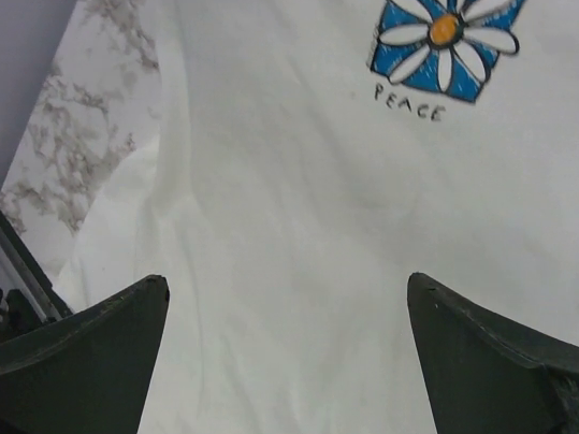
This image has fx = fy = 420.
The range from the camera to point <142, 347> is 13 centimeters.
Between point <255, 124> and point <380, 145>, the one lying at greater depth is point <255, 124>.
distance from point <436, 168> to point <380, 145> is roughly 5 centimeters
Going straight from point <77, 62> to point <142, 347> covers 58 centimeters.
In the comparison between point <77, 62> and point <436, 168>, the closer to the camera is point <436, 168>.
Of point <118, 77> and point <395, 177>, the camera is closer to point <395, 177>.
